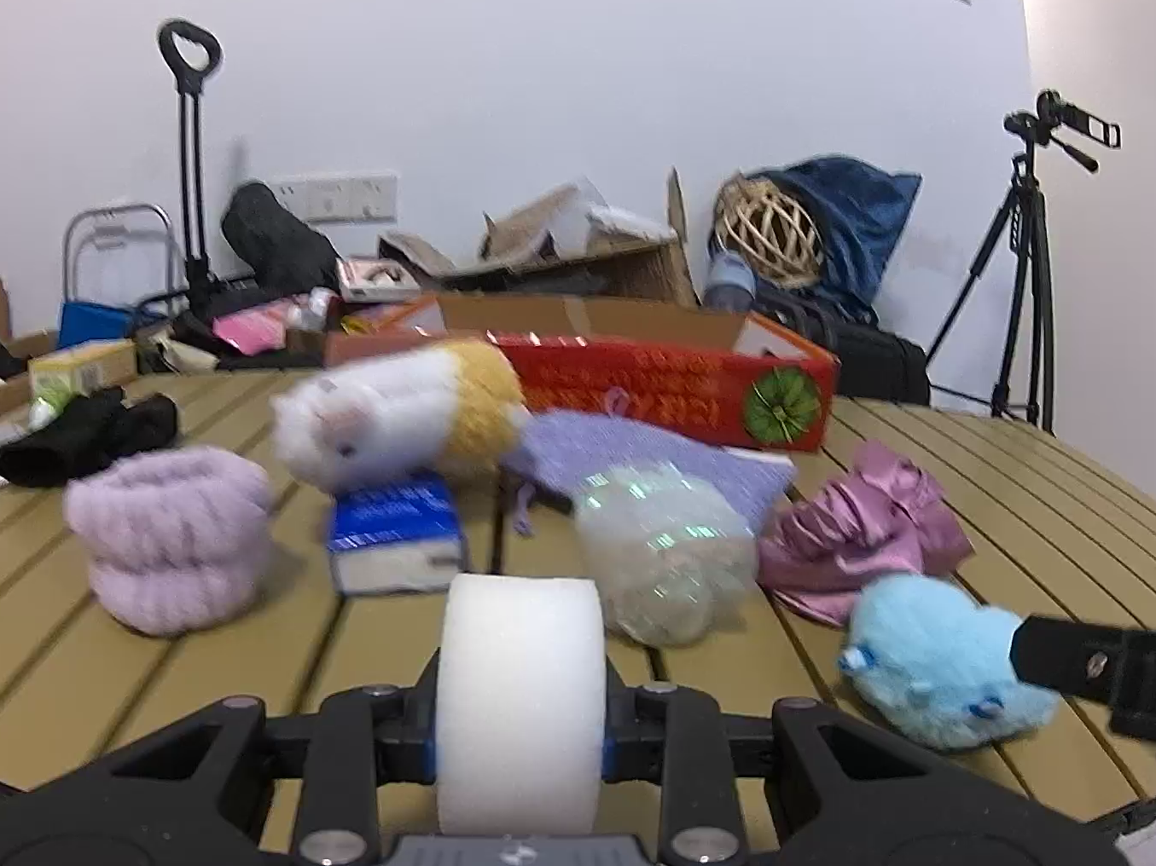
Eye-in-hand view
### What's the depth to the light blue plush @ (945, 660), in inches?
6.4

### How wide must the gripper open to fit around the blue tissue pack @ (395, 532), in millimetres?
54

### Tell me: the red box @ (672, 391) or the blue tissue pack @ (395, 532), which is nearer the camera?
blue tissue pack

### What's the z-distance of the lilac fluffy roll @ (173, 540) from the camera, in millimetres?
206

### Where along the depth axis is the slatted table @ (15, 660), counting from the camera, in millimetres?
188

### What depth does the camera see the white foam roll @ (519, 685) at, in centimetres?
10.4

